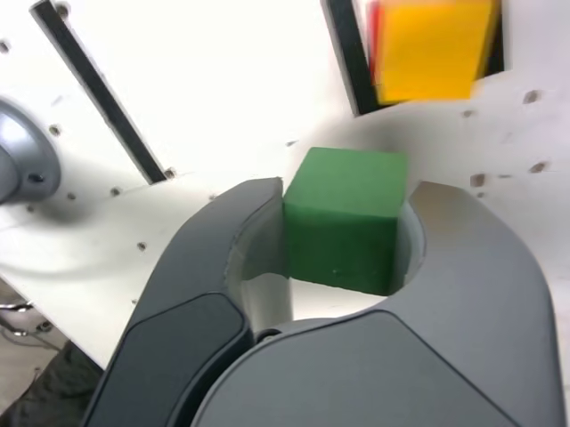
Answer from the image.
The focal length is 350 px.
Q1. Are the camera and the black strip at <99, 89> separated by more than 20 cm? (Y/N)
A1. Y

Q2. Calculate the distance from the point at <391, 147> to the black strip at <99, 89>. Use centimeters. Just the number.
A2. 22.9

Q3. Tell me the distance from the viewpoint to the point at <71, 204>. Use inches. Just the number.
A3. 13.6

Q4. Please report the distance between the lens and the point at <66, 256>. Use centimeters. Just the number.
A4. 39.4

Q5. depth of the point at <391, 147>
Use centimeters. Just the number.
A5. 26.1

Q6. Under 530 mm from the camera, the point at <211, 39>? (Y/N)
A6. Y

